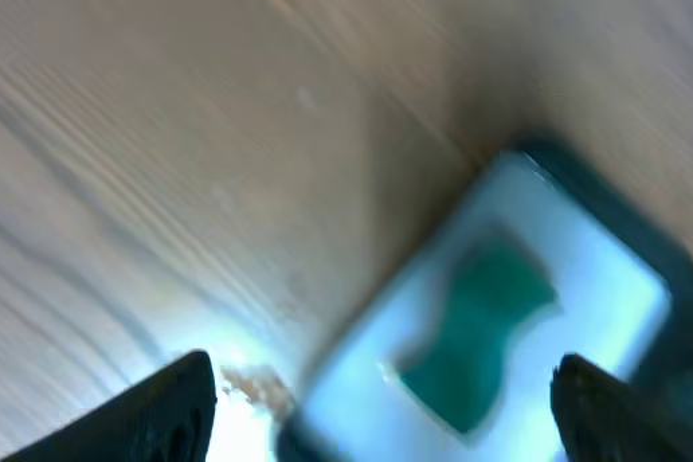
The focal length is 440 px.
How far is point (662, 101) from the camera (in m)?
0.357
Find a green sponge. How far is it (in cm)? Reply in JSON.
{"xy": [498, 292], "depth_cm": 28.5}
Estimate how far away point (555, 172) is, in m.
0.319
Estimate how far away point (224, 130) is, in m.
0.307
